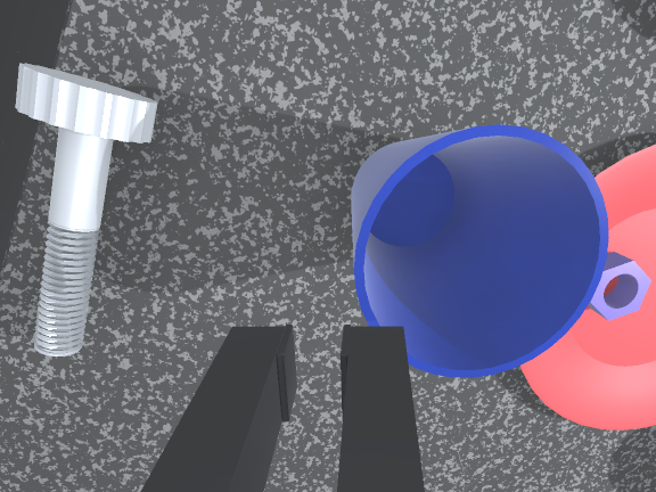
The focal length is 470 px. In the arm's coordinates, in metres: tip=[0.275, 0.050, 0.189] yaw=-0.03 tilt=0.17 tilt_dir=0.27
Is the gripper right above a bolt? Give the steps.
Bolt: pixel (76, 188)
Spot straight below the gripper: (305, 233)
Error right in the picture ≈ -0.093 m
Error up in the picture ≈ 0.032 m
Picture right, in the arm's axes = (cos(yaw), sin(yaw)) = (cos(-0.03), sin(-0.03)) = (1.000, -0.030)
Picture up, in the arm's axes = (-sin(yaw), cos(yaw)) = (0.030, 1.000)
Move = error right × picture right + error up × picture up = -0.093 × (1.000, -0.030) + 0.032 × (0.030, 1.000) = (-0.092, 0.035) m
New position = tip + move = (0.275, 0.050) + (-0.092, 0.035) = (0.183, 0.085) m
Length of the move = √((-0.092)² + 0.035²) = 0.098 m
Lined up (within 0.02 m)? 0.098 ≥ 0.02, so no
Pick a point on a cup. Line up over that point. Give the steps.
Cup: pixel (477, 245)
Spot straight below the gripper: (305, 233)
Error right in the picture ≈ 0.078 m
Error up in the picture ≈ 0.001 m
Picture right, in the arm's axes = (cos(yaw), sin(yaw)) = (cos(-0.03), sin(-0.03)) = (1.000, -0.030)
Picture up, in the arm's axes = (-sin(yaw), cos(yaw)) = (0.030, 1.000)
Move = error right × picture right + error up × picture up = 0.078 × (1.000, -0.030) + 0.001 × (0.030, 1.000) = (0.078, -0.001) m
New position = tip + move = (0.275, 0.050) + (0.078, -0.001) = (0.353, 0.049) m
Length of the move = √(0.078² + (-0.001)²) = 0.078 m
Lined up already (within 0.02 m)? 0.078 ≥ 0.02, so no
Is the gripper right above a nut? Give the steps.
Nut: pixel (623, 290)
Spot straight below the gripper: (305, 233)
Error right in the picture ≈ 0.182 m
Error up in the picture ≈ -0.041 m
Picture right, in the arm's axes = (cos(yaw), sin(yaw)) = (cos(-0.03), sin(-0.03)) = (1.000, -0.030)
Picture up, in the arm's axes = (-sin(yaw), cos(yaw)) = (0.030, 1.000)
Move = error right × picture right + error up × picture up = 0.182 × (1.000, -0.030) + (-0.041) × (0.030, 1.000) = (0.181, -0.046) m
New position = tip + move = (0.275, 0.050) + (0.181, -0.046) = (0.456, 0.004) m
Length of the move = √(0.181² + (-0.046)²) = 0.187 m
Lined up (within 0.02 m)? 0.187 ≥ 0.02, so no
